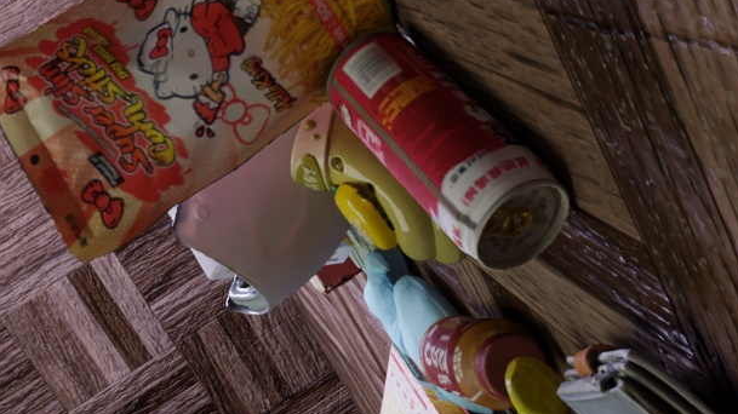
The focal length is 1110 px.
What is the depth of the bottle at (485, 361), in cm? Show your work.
Opposite edges: (420, 362), (545, 362)
Actual size ≈ 8.4 cm
Size in the image = 545 - 420 = 125 px
Depth = focal length · actual size / size in the image = 1110 · 8.4 / 125 = 74.6 cm
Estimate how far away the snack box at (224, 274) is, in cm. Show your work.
Opposite edges: (168, 215), (350, 253)
Actual size ≈ 16.4 cm
Size in the image = √((350 - 168)² + (253 - 215)²) = 186 px
Depth = focal length · actual size / size in the image = 1110 · 16.4 / 186 = 97.9 cm
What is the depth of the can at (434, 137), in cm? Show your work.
Opposite edges: (345, 49), (546, 250)
Actual size ≈ 13.5 cm
Size in the image = √((546 - 345)² + (250 - 49)²) = 284 px
Depth = focal length · actual size / size in the image = 1110 · 13.5 / 284 = 52.8 cm
